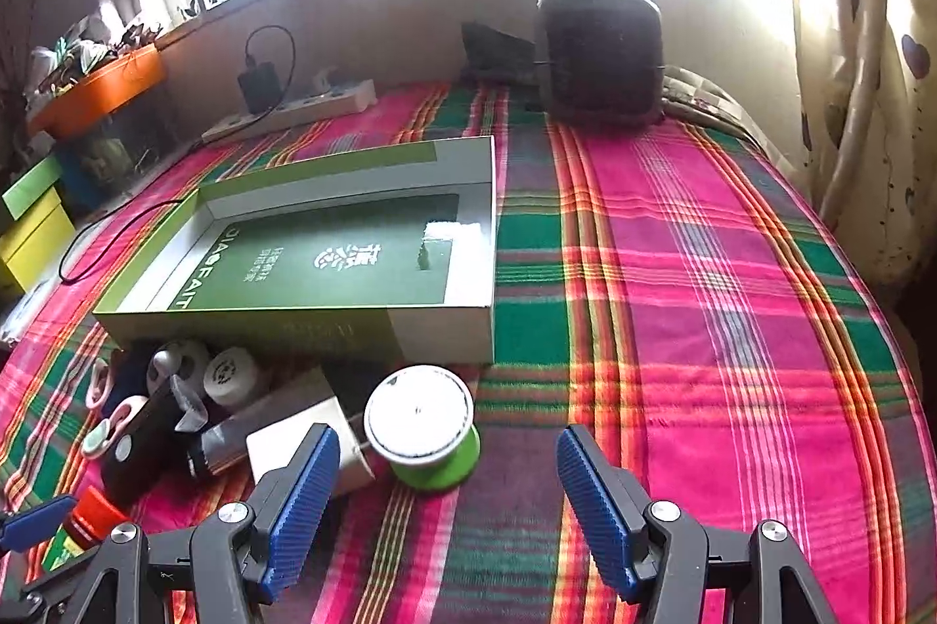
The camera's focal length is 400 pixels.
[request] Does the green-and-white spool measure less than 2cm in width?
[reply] No.
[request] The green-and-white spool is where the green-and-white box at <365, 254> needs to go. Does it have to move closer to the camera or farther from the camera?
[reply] Closer.
